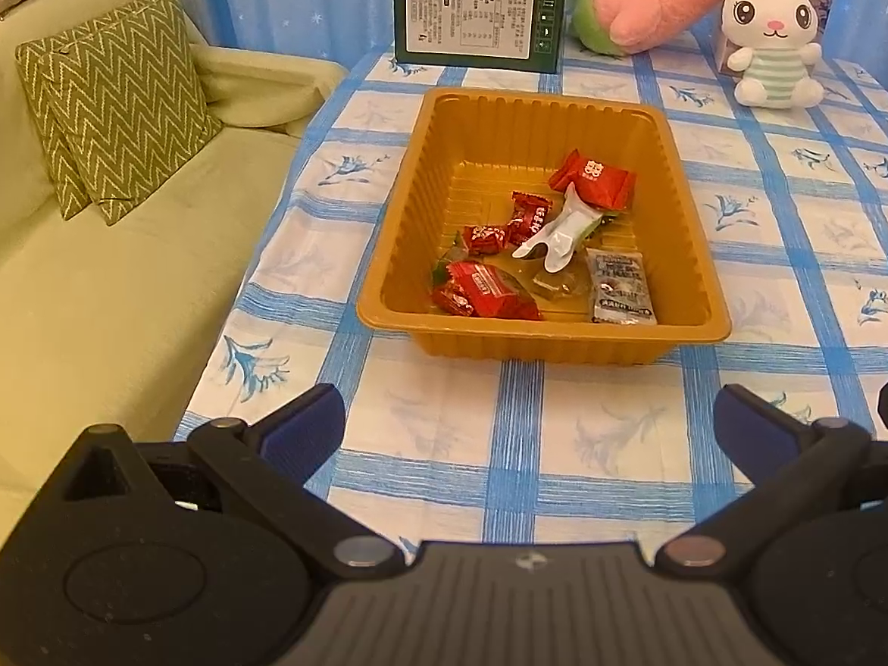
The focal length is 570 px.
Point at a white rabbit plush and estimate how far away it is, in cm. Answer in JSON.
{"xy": [770, 23], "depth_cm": 59.8}
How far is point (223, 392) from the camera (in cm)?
32.3
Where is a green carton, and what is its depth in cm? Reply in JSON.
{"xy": [475, 0], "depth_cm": 61.9}
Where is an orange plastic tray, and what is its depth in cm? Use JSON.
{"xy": [479, 147], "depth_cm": 51.6}
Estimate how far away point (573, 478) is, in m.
0.310
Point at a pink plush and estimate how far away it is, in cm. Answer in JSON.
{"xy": [630, 3], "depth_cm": 66.3}
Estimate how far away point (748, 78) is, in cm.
63.6
